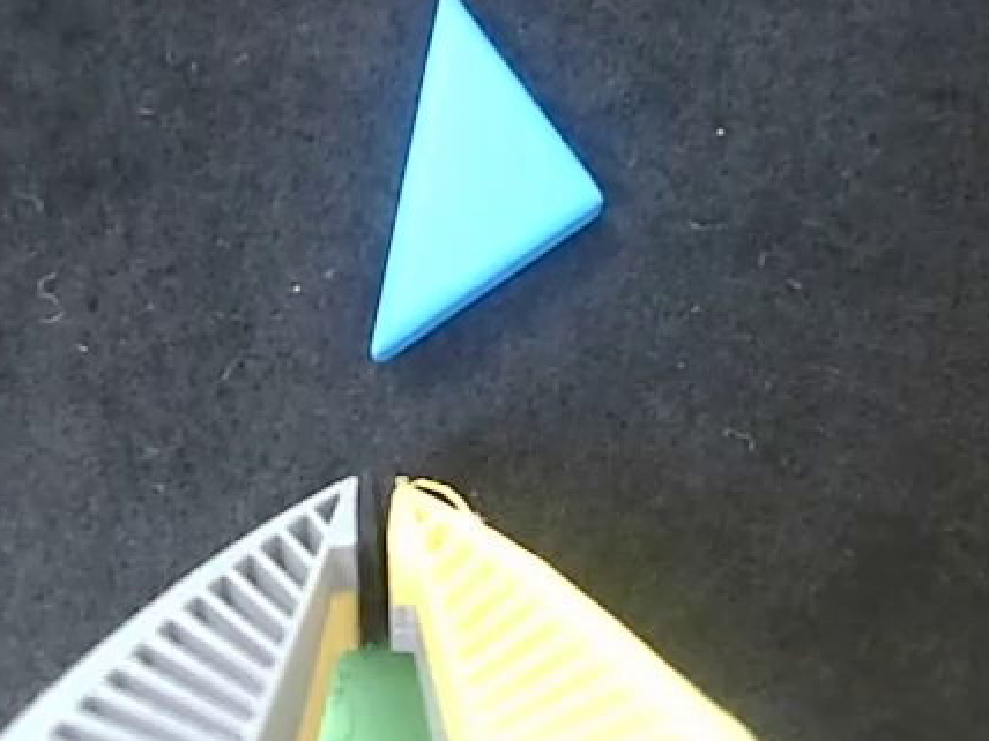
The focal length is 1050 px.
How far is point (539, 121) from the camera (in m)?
0.126
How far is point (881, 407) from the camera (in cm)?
12.9
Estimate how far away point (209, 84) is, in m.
0.139
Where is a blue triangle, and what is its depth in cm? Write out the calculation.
Location: (474, 181)
Edge pixels: (404, 173), (599, 212)
Span in the image = sqrt((599 - 404)**2 + (212 - 173)**2) = 199 px
Real span ~ 2.4 cm
Depth = focal length * real span / span in the image = 1050 * 2.4 / 199 = 12.7 cm
